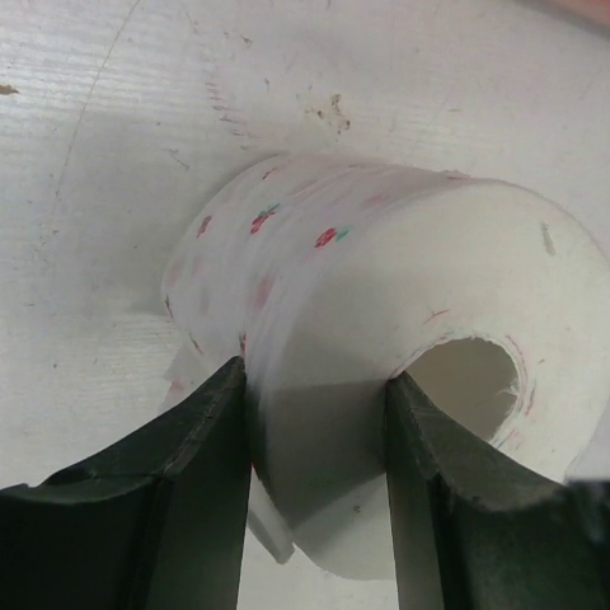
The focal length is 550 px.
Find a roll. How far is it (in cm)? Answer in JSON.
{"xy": [364, 270], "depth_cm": 11.5}
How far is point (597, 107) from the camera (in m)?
0.286
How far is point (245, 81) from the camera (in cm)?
21.7
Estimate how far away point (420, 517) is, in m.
0.076
